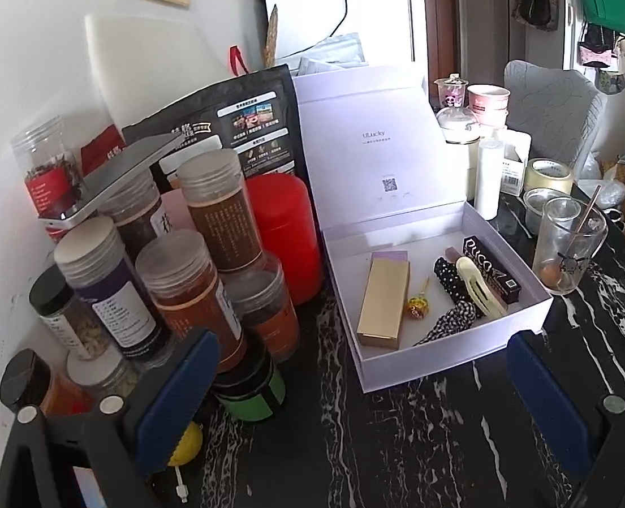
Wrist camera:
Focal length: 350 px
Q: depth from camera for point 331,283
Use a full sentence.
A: In camera coordinates, point 331,283 has a depth of 47.9 cm.
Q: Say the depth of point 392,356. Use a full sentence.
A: Point 392,356 is at a depth of 31.0 cm.
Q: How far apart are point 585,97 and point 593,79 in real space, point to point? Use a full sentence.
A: The estimated distance from point 593,79 to point 585,97 is 150.5 cm.
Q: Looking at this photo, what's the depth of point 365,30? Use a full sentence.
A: Measured from the camera, point 365,30 is 91.6 cm away.
